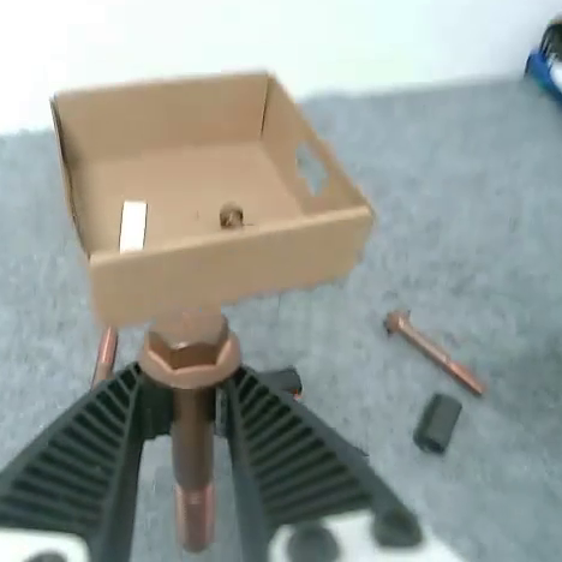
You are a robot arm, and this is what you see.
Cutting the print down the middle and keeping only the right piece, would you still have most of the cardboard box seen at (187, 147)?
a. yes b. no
b
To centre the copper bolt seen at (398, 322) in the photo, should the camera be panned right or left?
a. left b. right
b
